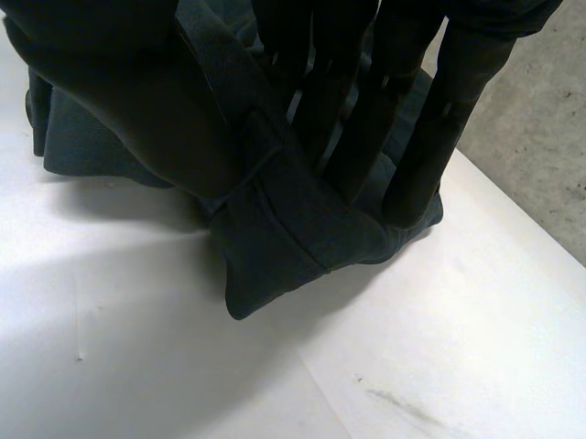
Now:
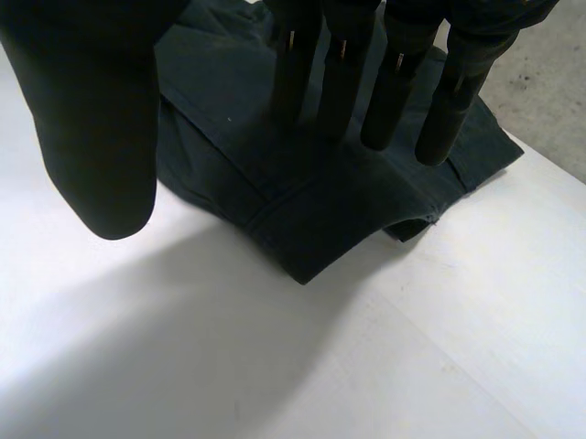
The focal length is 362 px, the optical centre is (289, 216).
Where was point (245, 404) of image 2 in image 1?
out of view
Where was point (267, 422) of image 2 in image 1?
out of view
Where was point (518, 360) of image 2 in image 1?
out of view
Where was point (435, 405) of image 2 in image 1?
out of view
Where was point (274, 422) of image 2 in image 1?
out of view
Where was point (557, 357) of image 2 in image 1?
out of view
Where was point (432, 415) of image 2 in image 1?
out of view
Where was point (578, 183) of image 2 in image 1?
out of view
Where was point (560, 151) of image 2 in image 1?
out of view
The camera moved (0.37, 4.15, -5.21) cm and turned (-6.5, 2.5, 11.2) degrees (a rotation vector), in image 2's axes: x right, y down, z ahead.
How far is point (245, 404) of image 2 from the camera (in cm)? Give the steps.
Same point in image 1: out of view, so can't triangulate
Estimated depth ≈ 13.7 cm
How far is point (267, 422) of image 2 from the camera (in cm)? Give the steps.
Same point in image 1: out of view, so can't triangulate
Estimated depth ≈ 13.5 cm
